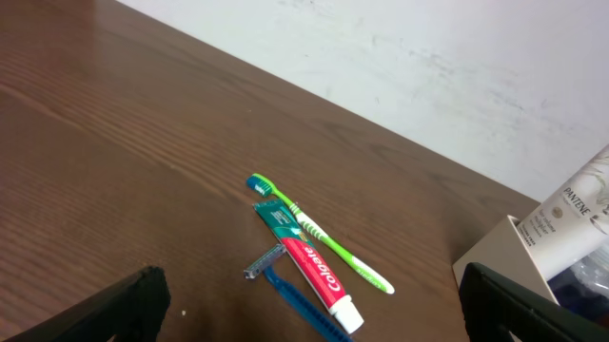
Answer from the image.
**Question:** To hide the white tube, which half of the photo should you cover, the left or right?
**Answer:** Right.

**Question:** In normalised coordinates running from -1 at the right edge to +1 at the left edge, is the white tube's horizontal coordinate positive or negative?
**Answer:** Negative.

